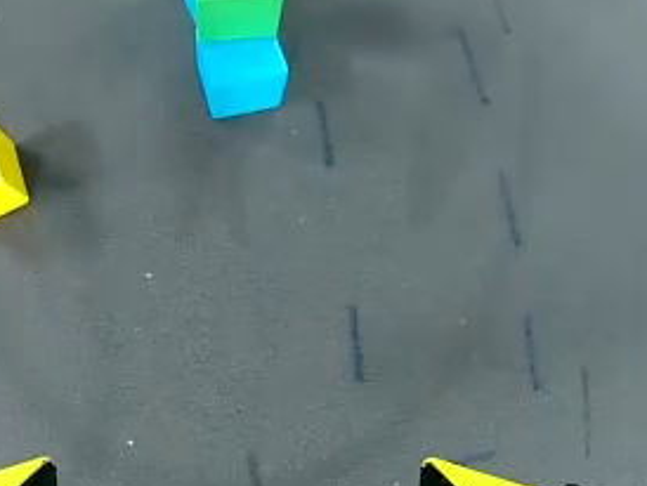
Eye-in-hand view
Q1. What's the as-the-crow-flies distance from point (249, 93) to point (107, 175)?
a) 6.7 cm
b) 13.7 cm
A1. a

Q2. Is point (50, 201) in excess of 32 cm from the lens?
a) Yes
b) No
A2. b

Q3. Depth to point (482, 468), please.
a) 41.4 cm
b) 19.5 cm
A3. b

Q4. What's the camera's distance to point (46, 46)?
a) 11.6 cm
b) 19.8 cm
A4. b

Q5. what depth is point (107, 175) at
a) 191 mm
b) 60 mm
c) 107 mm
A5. a

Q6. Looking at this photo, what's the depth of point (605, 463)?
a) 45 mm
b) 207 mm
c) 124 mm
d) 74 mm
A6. b

